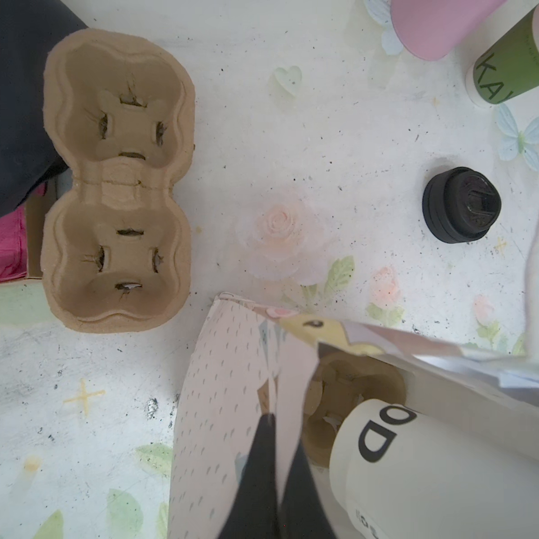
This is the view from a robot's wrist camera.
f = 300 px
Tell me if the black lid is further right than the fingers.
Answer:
Yep.
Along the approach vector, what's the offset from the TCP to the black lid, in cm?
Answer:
29.1
